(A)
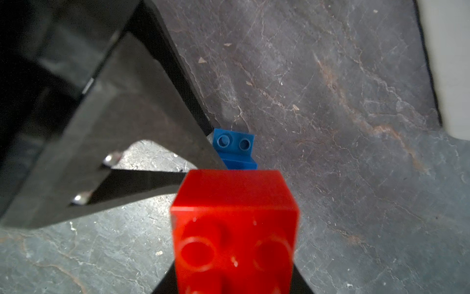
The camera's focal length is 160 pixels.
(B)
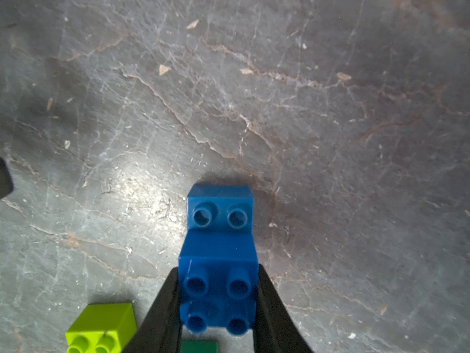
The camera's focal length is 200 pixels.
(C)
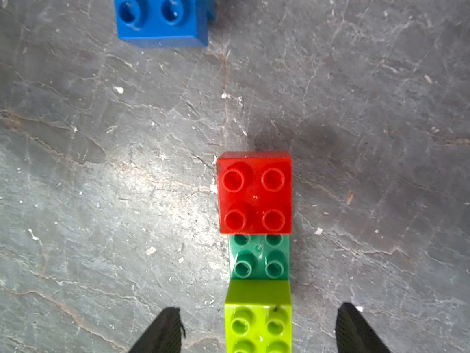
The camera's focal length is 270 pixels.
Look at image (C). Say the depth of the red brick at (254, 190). 113 millimetres
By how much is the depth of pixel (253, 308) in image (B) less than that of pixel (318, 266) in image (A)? 104 millimetres
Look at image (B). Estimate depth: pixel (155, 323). 57 millimetres
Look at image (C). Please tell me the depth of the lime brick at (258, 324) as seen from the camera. 128 millimetres
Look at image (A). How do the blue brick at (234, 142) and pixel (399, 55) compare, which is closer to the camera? the blue brick at (234, 142)
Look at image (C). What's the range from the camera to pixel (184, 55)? 144 millimetres
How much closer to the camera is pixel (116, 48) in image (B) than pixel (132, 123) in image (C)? 63 millimetres
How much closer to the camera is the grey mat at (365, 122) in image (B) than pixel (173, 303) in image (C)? 70 millimetres
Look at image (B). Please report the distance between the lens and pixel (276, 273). 123 millimetres
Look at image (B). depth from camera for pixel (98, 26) 90 millimetres
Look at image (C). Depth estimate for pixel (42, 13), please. 150 millimetres
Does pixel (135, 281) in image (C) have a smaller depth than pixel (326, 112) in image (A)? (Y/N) N
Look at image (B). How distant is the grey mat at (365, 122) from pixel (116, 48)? 130 millimetres
